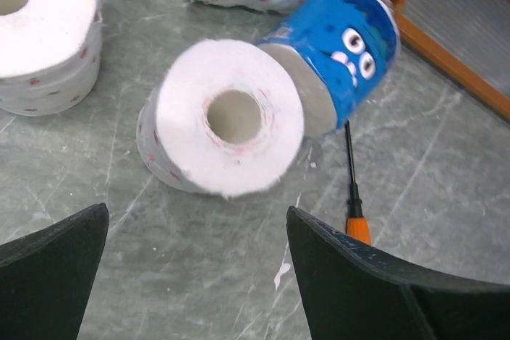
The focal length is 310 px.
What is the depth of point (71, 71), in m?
0.203
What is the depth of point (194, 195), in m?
0.326
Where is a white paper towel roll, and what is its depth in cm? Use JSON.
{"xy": [221, 121], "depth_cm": 22.1}
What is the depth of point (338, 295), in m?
0.092
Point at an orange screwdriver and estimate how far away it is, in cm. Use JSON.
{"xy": [357, 229], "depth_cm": 37.4}
